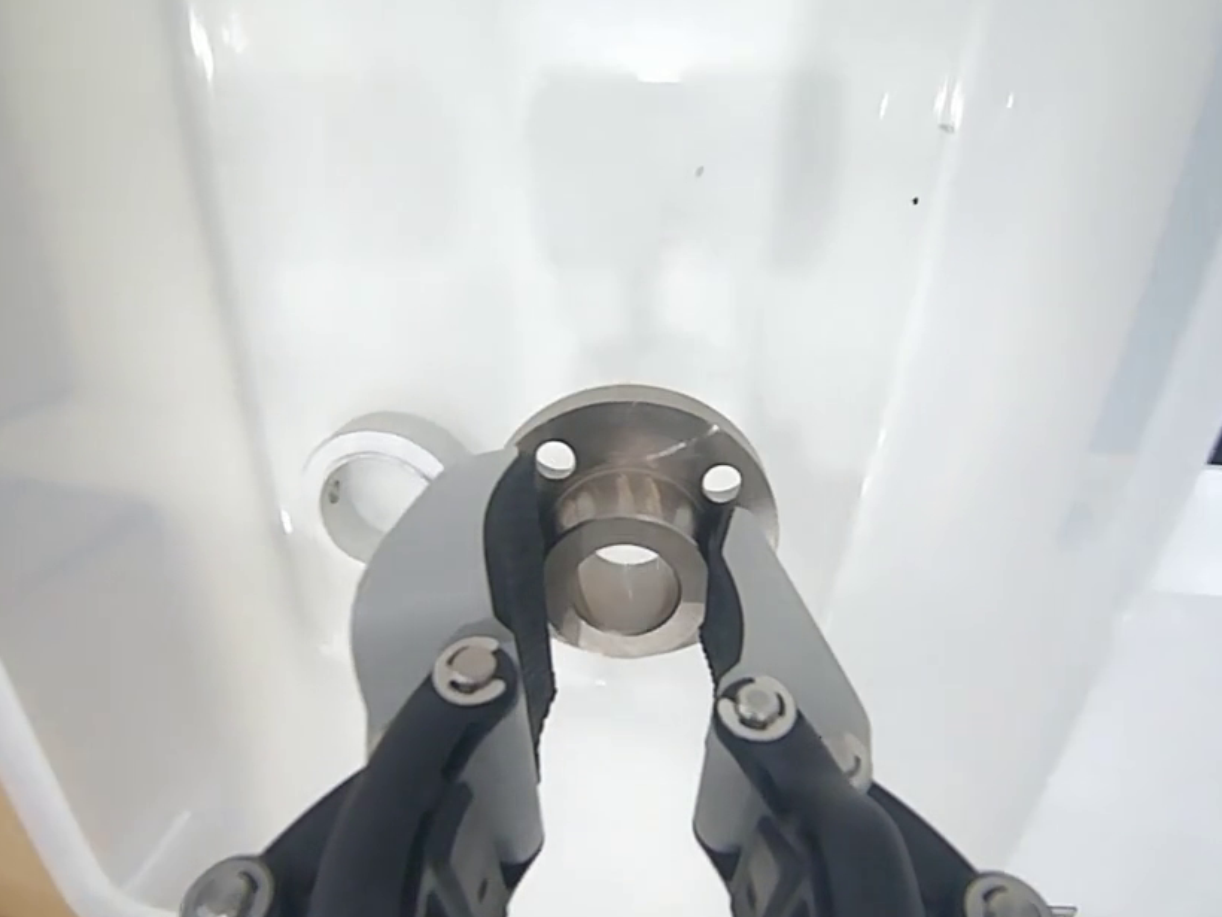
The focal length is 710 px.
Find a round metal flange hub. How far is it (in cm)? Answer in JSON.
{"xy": [638, 470], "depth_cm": 12.5}
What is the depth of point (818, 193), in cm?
15.8
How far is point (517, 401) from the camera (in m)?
0.190
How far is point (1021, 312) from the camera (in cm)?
16.5
